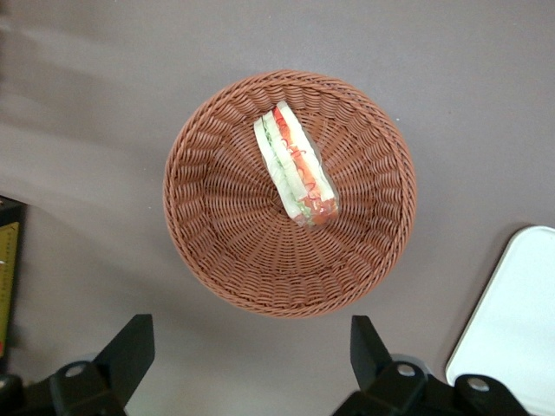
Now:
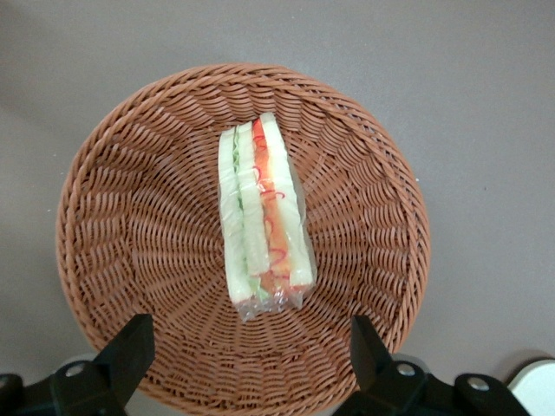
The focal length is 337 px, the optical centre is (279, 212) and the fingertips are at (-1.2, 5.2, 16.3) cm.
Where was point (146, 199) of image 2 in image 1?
[213, 182]
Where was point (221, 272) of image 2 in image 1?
[276, 219]
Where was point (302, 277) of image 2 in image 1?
[328, 195]
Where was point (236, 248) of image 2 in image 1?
[284, 188]
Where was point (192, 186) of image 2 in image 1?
[242, 165]
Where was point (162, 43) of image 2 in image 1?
[197, 73]
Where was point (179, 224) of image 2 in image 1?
[240, 193]
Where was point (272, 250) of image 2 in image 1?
[306, 184]
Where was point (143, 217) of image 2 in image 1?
[214, 194]
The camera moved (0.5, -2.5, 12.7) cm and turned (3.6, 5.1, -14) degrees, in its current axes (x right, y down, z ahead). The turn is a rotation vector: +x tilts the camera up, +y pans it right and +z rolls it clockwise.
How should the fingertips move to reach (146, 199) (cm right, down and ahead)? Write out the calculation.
Same point in image 1: (213, 182)
Lens distortion: small
With the camera's turn undone = (213, 182) rotated by (-3.6, -5.1, 14) degrees = (189, 184)
Parallax in x = 189 - 146 = 43 px
Pixels from centre = 189 - 279 = -90 px
Depth = (focal length · move right - pixels from centre · move ahead) / parallax = (337 · 0.5 - (-90) · 12.7) / 43 = (168.5 - (-1143)) / 43 = 1311.5 / 43 = 30.5 cm
Right of the camera = (x - centre x) · depth / focal length = (146 - 279) · 30.5 / 337 = -12.0 cm
Down from the camera = (y - centre y) · depth / focal length = (199 - 212) · 30.5 / 337 = -1.2 cm
Offset = (right, down, depth) - fingertips = (-12.0, -1.2, 30.5) - (-1.2, 5.2, 16.3) = (-10.8, -6.4, 14.2) cm
Between the fingers? no
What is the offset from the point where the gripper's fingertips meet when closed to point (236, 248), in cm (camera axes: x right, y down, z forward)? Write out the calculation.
Same point in image 1: (284, 188)
Lens distortion: small
With the camera's turn undone = (284, 188) rotated by (-3.6, -5.1, 14) degrees = (257, 207)
Parallax in y = 207 - 248 = -41 px
Pixels from centre = 207 - 212 = -5 px
Depth = (focal length · move down - pixels from centre · move ahead) / parallax = (337 · (-2.5) - (-5) · 12.7) / (-41) = (-842.5 - (-63.5)) / (-41) = -779 / (-41) = 19.0 cm
Right of the camera = (x - centre x) · depth / focal length = (236 - 279) · 19.0 / 337 = -2.4 cm
Down from the camera = (y - centre y) · depth / focal length = (248 - 212) · 19.0 / 337 = 2.0 cm
Offset = (right, down, depth) - fingertips = (-2.4, 2.0, 19.0) - (-1.2, 5.2, 16.3) = (-1.2, -3.2, 2.7) cm
Between the fingers? no
